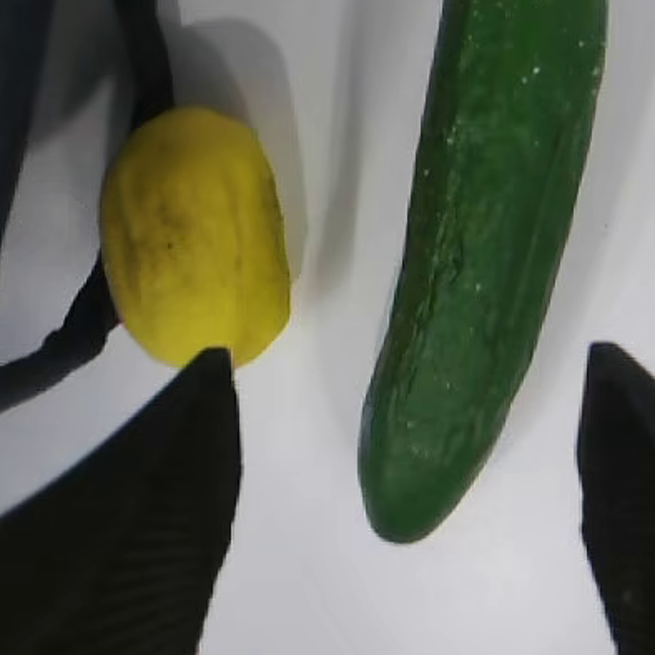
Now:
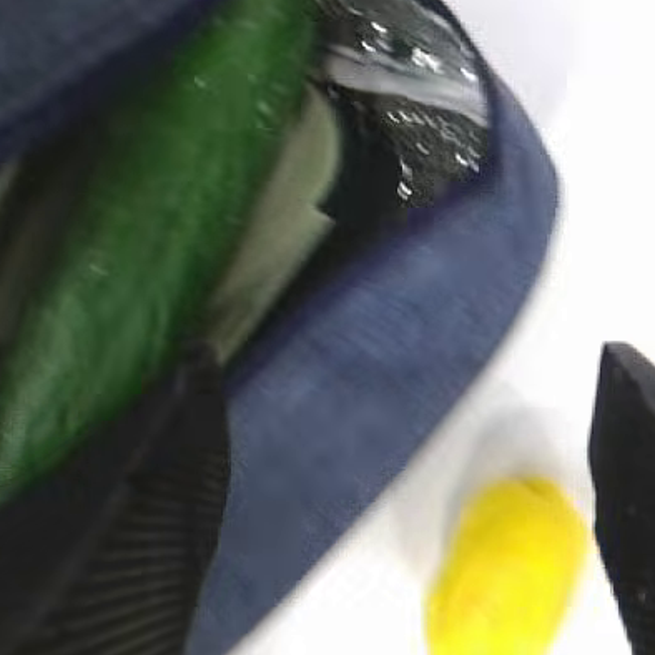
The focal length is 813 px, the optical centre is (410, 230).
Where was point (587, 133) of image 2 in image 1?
out of view
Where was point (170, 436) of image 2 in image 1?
on the gripper
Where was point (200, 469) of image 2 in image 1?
on the gripper
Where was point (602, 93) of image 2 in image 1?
out of view
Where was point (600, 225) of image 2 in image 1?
out of view
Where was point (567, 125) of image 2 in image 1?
out of view
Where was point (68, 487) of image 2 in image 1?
on the gripper
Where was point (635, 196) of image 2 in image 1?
out of view
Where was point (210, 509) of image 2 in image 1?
on the gripper
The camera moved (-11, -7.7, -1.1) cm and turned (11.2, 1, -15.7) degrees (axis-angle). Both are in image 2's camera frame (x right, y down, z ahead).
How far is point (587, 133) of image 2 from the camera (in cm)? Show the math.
Same point in image 1: out of view, so can't triangulate
Depth ≈ 28.8 cm
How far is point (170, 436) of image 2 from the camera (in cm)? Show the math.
Same point in image 1: it moves with the camera, so can't triangulate
Depth ≈ 9.4 cm
